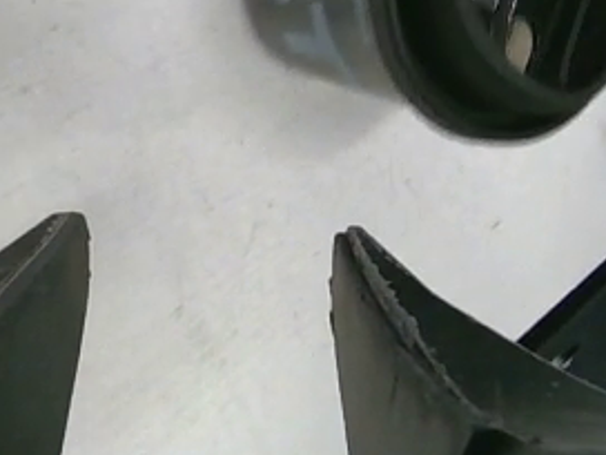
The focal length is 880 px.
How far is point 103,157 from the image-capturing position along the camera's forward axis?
0.264m

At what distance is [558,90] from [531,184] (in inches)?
7.13

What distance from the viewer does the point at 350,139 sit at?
0.326 metres

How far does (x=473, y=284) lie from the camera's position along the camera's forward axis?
38.1 cm

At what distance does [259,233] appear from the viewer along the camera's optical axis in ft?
1.004

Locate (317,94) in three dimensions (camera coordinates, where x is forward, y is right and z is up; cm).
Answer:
(31.3, 0.5, 4.8)

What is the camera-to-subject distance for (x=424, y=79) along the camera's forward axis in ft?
0.711

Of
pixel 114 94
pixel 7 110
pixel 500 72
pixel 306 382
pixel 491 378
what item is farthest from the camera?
pixel 306 382

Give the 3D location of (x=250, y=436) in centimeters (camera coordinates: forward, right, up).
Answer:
(31.7, -1.9, -7.3)

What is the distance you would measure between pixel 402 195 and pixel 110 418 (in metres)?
0.140

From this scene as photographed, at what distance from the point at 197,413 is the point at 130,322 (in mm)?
44

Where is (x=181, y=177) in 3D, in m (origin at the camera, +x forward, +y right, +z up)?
(0.283, -0.040, 0.016)

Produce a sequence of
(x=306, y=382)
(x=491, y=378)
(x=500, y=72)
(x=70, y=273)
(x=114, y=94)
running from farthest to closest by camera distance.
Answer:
(x=306, y=382), (x=114, y=94), (x=500, y=72), (x=70, y=273), (x=491, y=378)

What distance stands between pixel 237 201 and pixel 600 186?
212 millimetres

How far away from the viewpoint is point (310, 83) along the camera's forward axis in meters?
0.310

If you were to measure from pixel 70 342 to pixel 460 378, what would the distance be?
7.4 centimetres

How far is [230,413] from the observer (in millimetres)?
310

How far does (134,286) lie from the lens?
0.912 feet

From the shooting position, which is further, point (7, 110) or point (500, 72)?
point (7, 110)

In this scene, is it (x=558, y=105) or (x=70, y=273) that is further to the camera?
(x=558, y=105)

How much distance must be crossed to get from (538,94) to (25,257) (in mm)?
140

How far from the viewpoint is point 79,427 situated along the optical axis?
27.3cm
